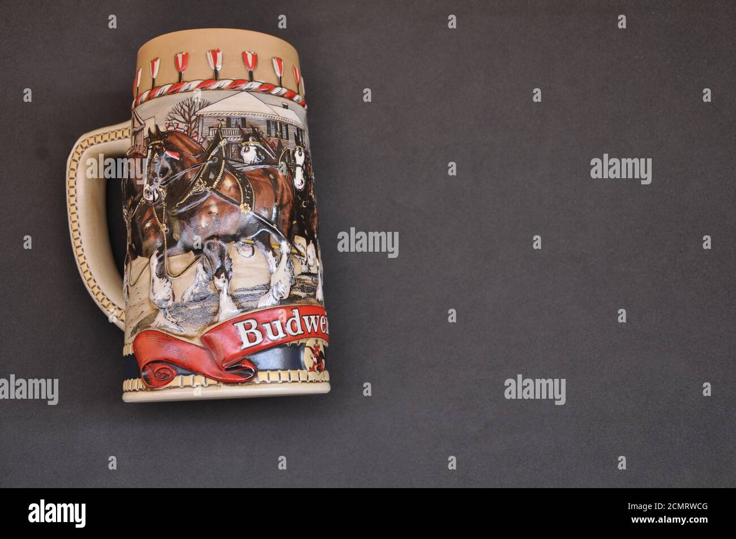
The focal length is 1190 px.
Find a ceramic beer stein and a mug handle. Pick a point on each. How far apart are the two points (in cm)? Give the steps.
Ceramic beer stein: at (208, 220), depth ≈ 53.0 cm
Mug handle: at (95, 218), depth ≈ 59.7 cm
Difference across the image ≈ 6.5 cm
Depth difference = 59.7 − 53.0 = 6.7 cm
Distance = √(difference across the image² + depth difference²) = √(6.5² + 6.7²) = 9.3 cm
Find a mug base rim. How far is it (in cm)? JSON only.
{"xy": [225, 391], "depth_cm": 52.7}
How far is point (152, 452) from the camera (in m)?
0.606
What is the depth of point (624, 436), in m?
0.606
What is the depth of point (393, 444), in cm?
60.6
